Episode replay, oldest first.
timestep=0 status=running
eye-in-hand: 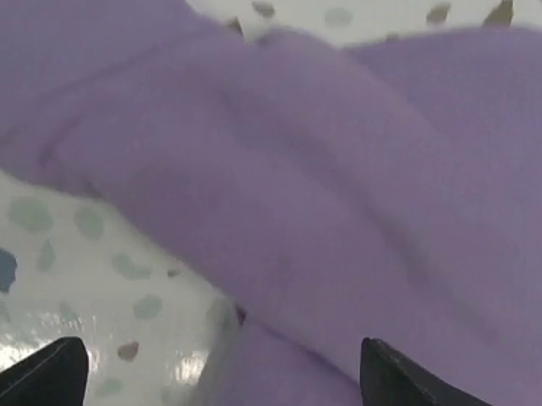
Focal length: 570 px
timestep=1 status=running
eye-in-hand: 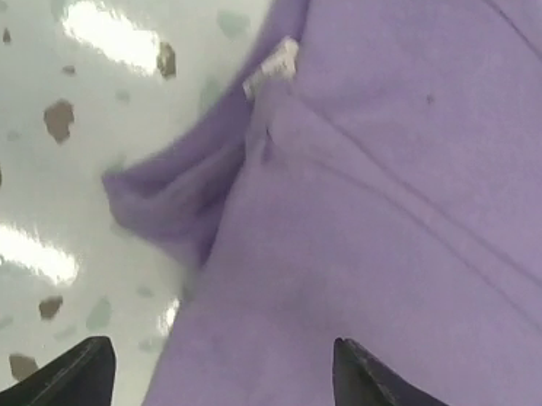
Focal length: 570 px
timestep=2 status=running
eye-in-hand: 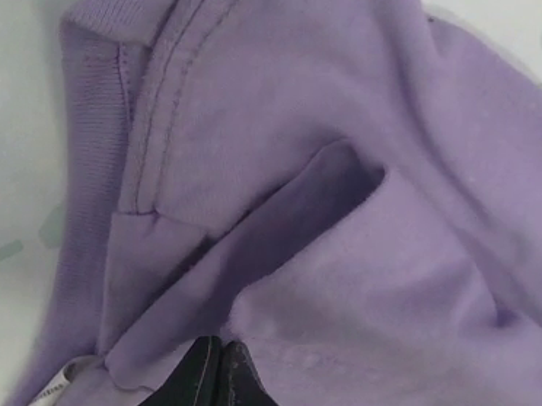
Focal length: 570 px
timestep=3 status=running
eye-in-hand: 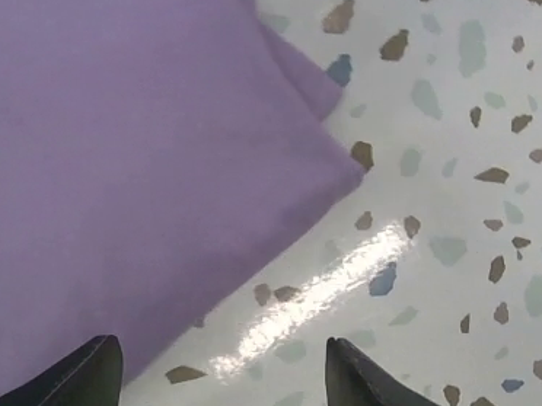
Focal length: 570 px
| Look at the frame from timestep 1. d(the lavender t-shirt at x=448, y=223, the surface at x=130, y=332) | 15.5 centimetres. |
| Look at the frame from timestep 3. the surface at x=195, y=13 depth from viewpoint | 26.5 centimetres. |
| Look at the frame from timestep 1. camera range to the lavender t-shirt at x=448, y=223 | 26.9 centimetres. |
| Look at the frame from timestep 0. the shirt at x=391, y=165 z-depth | 26.7 centimetres. |
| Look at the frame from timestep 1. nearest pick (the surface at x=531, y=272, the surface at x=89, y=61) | The surface at x=89, y=61. |
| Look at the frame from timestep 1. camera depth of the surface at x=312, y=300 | 26.3 centimetres. |
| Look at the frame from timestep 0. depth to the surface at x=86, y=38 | 26.2 centimetres. |
